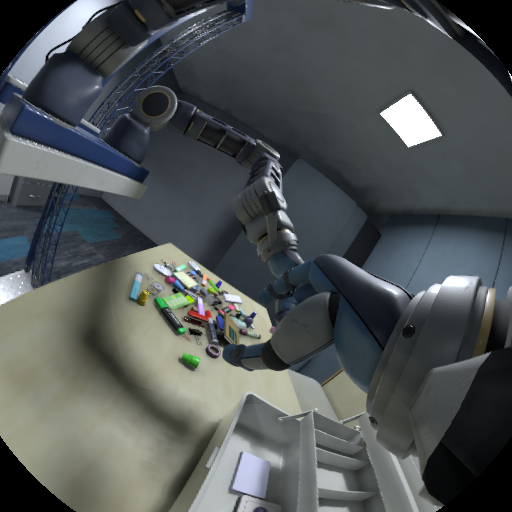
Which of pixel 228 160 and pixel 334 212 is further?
pixel 228 160

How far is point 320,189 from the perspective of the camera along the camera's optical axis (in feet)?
6.463

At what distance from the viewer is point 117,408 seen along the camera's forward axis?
14.1cm

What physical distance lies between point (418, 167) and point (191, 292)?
204.7 centimetres

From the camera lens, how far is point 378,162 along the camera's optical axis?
155.9 centimetres

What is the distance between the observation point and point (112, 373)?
0.600 ft

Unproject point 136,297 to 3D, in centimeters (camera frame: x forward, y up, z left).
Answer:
(36.7, -9.5, 27.5)

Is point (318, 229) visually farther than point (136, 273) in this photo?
Yes

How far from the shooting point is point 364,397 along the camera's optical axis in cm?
89.9

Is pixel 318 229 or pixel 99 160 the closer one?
pixel 99 160

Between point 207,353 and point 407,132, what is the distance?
6.185 ft

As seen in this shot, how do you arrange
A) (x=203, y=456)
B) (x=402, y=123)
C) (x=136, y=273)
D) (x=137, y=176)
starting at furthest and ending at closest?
1. (x=402, y=123)
2. (x=136, y=273)
3. (x=137, y=176)
4. (x=203, y=456)

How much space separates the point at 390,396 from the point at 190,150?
3.318 metres

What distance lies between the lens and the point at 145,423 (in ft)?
0.490

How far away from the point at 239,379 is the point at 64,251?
1776 mm

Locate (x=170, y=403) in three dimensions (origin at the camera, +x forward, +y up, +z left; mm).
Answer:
(209, -230, 133)

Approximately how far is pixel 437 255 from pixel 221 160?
3.105 meters

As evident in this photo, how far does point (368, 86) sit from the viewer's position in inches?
32.54

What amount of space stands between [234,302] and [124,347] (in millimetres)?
530

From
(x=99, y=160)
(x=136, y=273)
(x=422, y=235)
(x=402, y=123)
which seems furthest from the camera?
(x=422, y=235)

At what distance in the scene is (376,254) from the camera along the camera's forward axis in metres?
2.053

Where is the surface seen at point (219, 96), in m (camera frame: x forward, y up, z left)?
(2.135, 2.453, 0.561)

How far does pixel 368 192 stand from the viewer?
7.236ft
